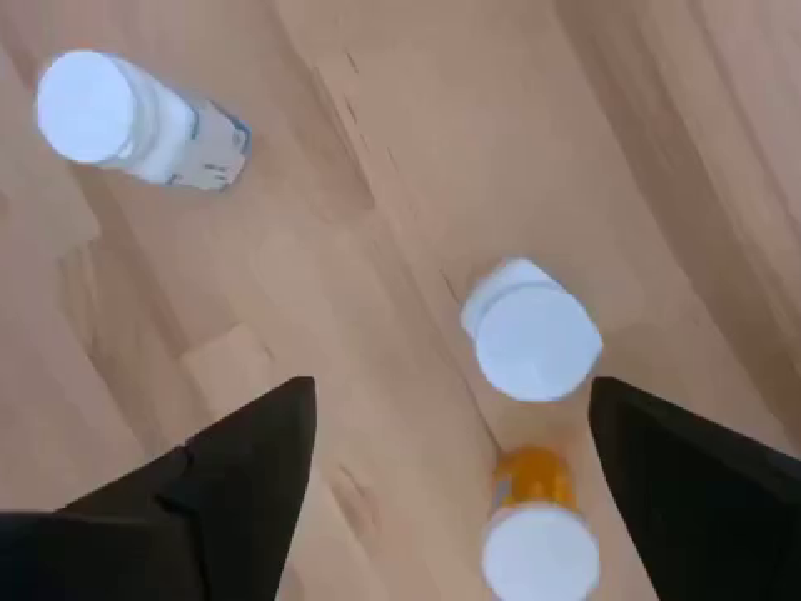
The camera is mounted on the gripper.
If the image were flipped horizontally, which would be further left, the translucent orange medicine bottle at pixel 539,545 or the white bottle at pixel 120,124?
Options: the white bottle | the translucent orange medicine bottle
the translucent orange medicine bottle
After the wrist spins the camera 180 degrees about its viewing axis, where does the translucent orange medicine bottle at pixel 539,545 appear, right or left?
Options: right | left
left
